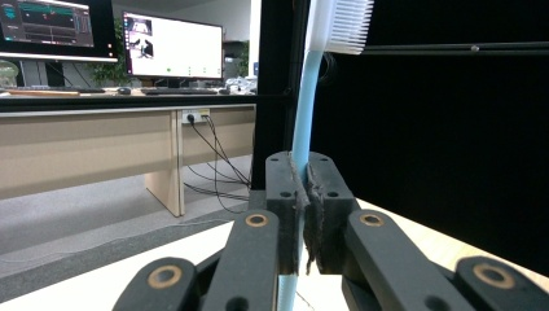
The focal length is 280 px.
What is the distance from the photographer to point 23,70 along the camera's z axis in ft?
4.97

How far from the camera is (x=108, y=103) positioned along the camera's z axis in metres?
0.90

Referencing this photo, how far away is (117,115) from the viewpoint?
4.364ft

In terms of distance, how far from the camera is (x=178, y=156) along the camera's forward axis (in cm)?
158.6

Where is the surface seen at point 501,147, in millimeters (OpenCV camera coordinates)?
(740, -28, 907)

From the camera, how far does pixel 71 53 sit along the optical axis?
4.915ft

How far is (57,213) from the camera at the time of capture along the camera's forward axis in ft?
5.59

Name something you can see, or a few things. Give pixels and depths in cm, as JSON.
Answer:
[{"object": "screens", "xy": [174, 46], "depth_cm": 168.2}]

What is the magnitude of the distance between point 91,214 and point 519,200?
208.3 centimetres

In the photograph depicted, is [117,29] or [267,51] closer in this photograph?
[267,51]

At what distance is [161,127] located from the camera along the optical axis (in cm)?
148.2

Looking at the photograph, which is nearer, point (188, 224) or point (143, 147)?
point (143, 147)

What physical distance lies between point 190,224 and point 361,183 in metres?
1.01

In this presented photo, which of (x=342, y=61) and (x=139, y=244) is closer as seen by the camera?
(x=342, y=61)

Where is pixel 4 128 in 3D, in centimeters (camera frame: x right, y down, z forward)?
(-105.7, -10.5, 109.3)

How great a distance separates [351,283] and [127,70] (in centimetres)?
180.0

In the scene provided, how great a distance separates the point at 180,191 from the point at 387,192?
45.26 inches

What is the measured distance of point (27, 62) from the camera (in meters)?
1.51
